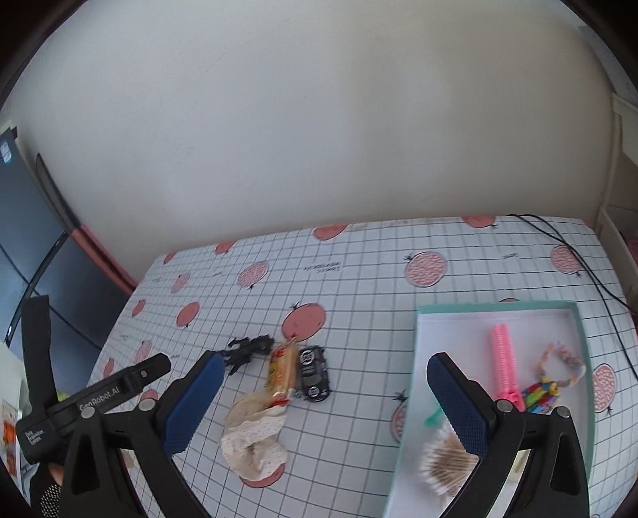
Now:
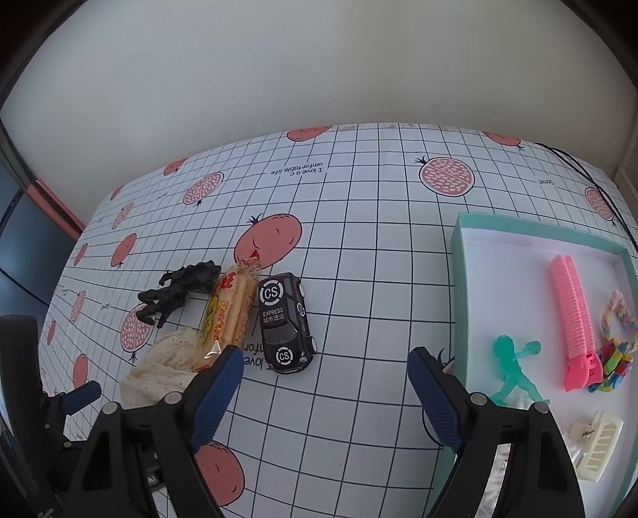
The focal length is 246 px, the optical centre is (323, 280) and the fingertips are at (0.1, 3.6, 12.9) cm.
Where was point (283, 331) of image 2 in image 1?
[313, 378]
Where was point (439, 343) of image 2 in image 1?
[403, 385]
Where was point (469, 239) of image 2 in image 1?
[429, 320]
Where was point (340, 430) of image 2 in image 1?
[344, 433]
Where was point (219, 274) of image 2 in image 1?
[273, 343]
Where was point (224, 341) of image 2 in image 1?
[283, 386]
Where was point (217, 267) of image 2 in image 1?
[271, 339]
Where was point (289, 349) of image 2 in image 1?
[316, 387]
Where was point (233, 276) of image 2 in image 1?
[285, 348]
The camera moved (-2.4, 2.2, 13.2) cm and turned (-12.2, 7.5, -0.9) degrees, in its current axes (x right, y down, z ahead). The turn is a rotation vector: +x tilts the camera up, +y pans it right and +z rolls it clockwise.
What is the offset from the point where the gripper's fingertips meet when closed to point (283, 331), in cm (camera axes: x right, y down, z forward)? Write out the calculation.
In image 1: (313, 378)
Lens distortion: small
Without the rotation = (313, 378) rotated by (12.2, -7.5, 0.9) degrees = (281, 322)
Shift in y = 322 - 331 = -9 px, too small to triangulate
Estimated depth ≈ 15.4 cm
Right of the camera = (x - centre x) × depth / focal length = (283 - 323) × 15.4 / 246 = -2.5 cm
Down from the camera = (y - centre y) × depth / focal length = (331 - 280) × 15.4 / 246 = 3.2 cm
Offset = (right, down, depth) - fingertips = (-2.5, 3.2, 15.4) - (0.1, 3.6, 12.9) = (-2.6, -0.4, 2.5) cm
If I closed now, would that point be between the fingertips? no
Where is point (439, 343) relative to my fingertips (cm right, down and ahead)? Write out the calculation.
In image 1: (403, 385)
Lens distortion: large, but it has little effect on this depth
Without the rotation = (403, 385) rotated by (12.2, -7.5, 0.9) degrees = (364, 326)
Shift in x = 364 - 439 = -75 px
Pixels from centre = 364 - 323 = 41 px
Depth = (focal length × move right - pixels from centre × move ahead) / shift = (246 × (-2.4) - 41 × 13.2) / (-75) = (-590.4 - 541.2) / (-75) = -1131.6 / (-75) = 15.1 cm
Right of the camera ≈ 7.9 cm
Down from the camera ≈ 4.3 cm
Offset = (right, down, depth) - fingertips = (7.9, 4.3, 15.1) - (0.1, 3.6, 12.9) = (7.8, 0.7, 2.2) cm
If I closed now, would that point be between the fingertips? no
